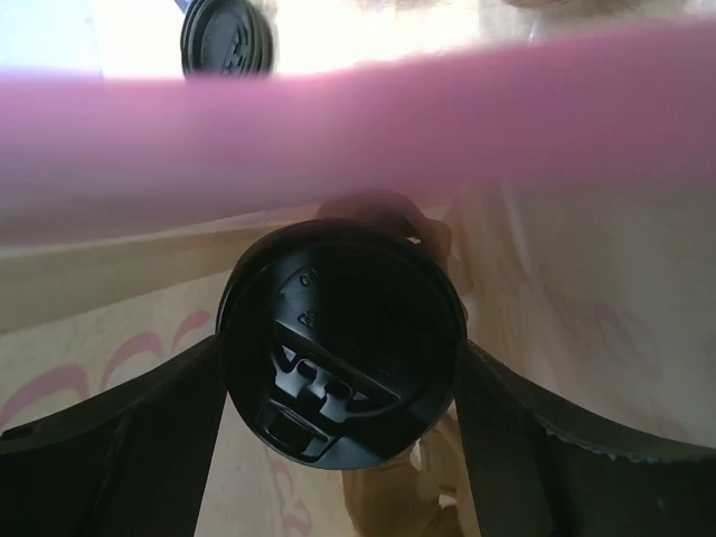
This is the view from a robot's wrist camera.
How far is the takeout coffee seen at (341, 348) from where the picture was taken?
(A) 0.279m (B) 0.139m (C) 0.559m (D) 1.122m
(B)
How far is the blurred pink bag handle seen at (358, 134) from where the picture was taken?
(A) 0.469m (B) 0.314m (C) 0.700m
(B)
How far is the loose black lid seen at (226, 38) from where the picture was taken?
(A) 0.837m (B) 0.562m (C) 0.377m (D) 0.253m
(C)
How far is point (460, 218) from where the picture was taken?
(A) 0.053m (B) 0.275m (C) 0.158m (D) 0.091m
(B)
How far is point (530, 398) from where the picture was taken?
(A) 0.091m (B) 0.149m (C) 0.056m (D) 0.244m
(A)
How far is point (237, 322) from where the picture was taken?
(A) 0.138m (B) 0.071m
(A)
